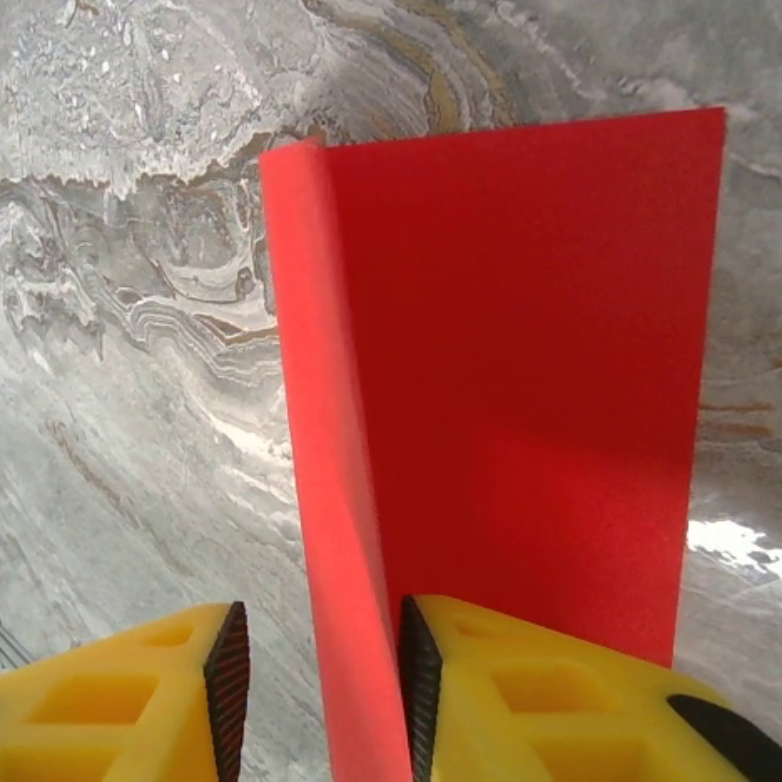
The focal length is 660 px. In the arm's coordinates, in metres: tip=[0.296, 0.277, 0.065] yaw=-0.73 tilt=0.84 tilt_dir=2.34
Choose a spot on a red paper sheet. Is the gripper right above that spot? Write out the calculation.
Red paper sheet: pixel (493, 293)
Spot straight below the gripper: (481, 522)
Error right in the image ≈ -0.002 m
Error up in the image ≈ 0.041 m
Image right, in the arm's axes = (cos(yaw), sin(yaw)) = (cos(-0.73), sin(-0.73)) = (0.745, -0.667)
Image up, in the arm's axes = (-sin(yaw), cos(yaw)) = (0.667, 0.745)
Move = error right × image right + error up × image up = -0.002 × (0.745, -0.667) + 0.041 × (0.667, 0.745) = (0.026, 0.032) m
New position = tip + move = (0.296, 0.277) + (0.026, 0.032) = (0.322, 0.309) m
Distance to move = √(0.026² + 0.032²) = 0.041 m
Lined up (within 0.02 m)? 0.041 ≥ 0.02, so no
